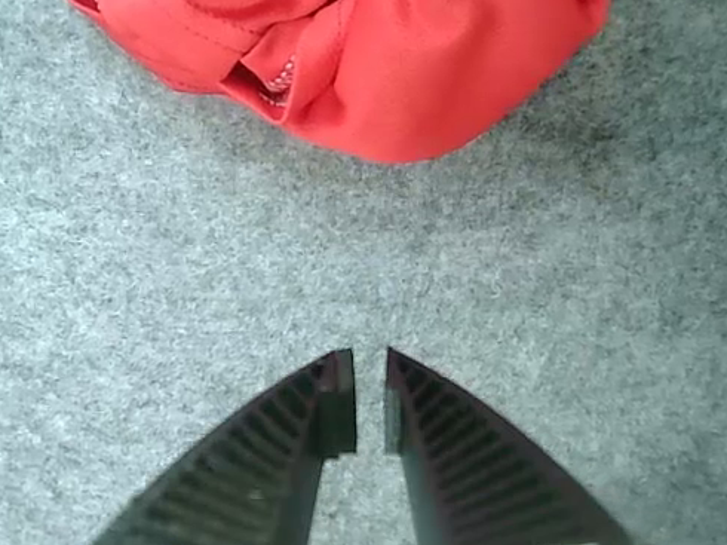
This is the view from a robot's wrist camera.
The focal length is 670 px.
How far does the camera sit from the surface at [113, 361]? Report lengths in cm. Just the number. 23.6
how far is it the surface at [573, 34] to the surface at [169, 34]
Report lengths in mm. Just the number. 99
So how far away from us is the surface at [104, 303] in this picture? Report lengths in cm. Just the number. 23.0
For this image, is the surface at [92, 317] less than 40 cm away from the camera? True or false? True.
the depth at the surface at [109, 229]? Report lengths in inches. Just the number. 8.7
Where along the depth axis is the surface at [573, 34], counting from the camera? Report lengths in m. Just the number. 0.147
